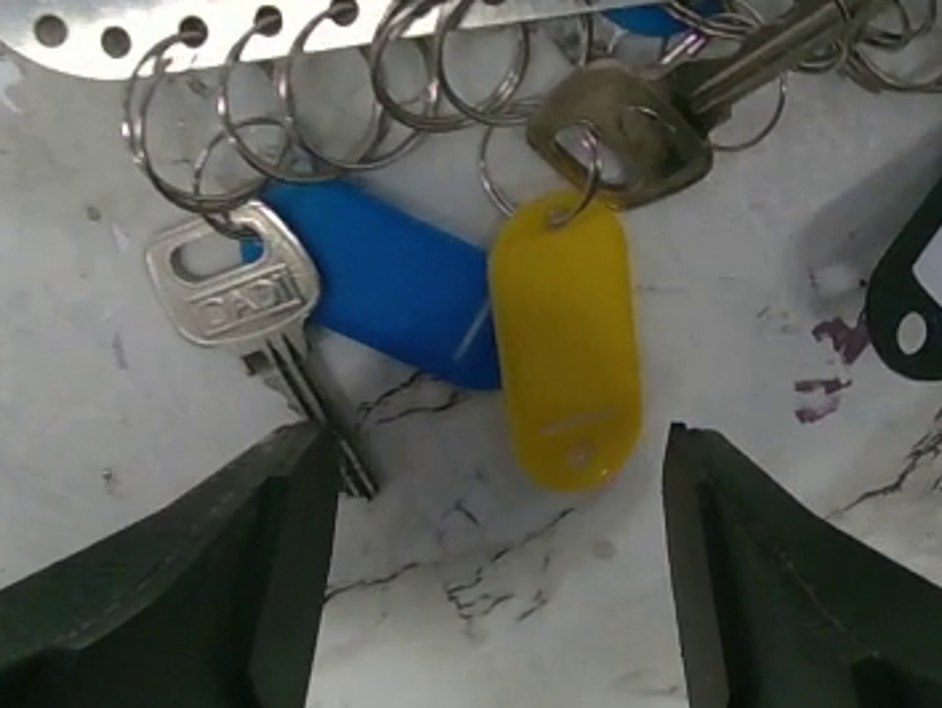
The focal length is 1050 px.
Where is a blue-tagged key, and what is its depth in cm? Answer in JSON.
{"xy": [405, 280], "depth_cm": 15.5}
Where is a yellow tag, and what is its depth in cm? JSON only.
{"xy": [557, 278], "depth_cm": 15.4}
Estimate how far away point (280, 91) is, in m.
0.15
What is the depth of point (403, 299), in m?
0.16
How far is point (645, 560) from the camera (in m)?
0.18
